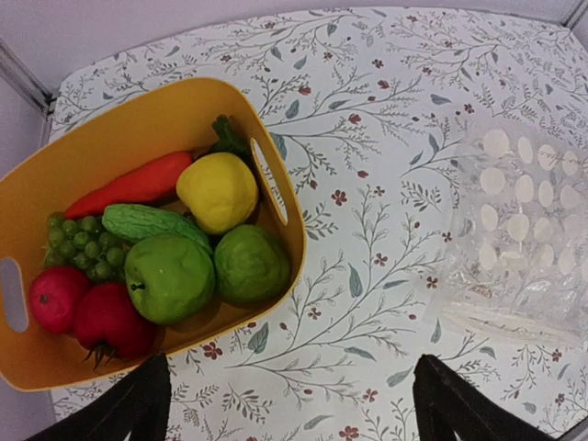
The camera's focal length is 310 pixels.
The red round fruit at column 58, row 289 appears at a camera distance of 23.7cm.
The green cucumber at column 133, row 222 lies to the gripper's left.
To center on the red round fruit at column 58, row 289, the arm must translate left.
The estimated depth of the green cucumber at column 133, row 222 from the camera is 27.9cm.
